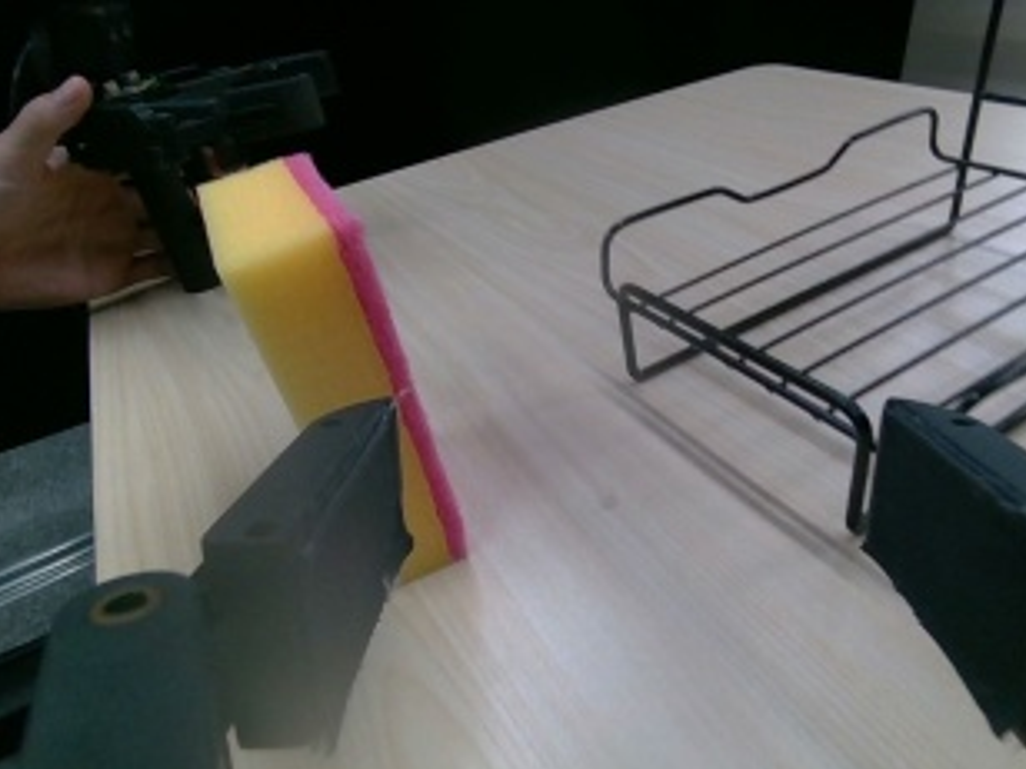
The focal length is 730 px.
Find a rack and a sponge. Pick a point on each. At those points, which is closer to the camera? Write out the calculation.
Rack: pixel (934, 251), depth: about 33.9 cm
Sponge: pixel (308, 301), depth: about 15.8 cm
Compare the depths: 15.8 < 33.9
Closer to the camera: sponge
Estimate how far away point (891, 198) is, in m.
0.39
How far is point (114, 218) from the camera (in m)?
0.40
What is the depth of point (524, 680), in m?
0.18
